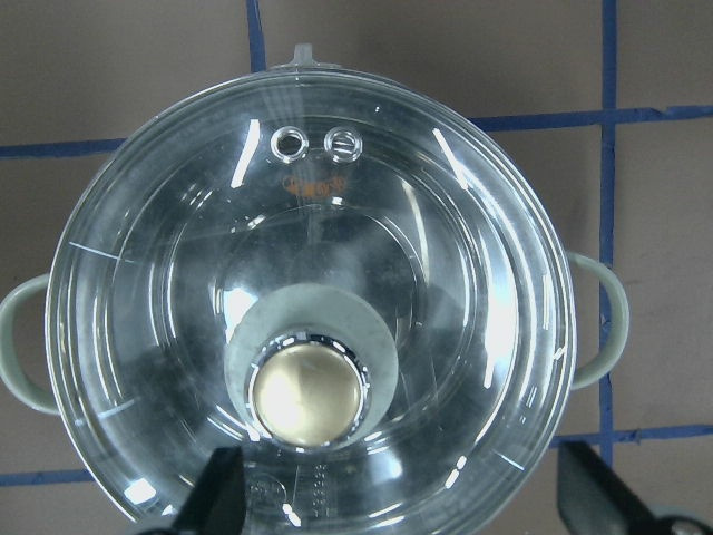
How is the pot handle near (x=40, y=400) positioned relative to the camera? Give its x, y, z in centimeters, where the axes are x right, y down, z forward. -15.7, 6.6, 24.9
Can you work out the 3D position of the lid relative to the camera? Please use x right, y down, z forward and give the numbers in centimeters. -2.4, 2.6, 18.1
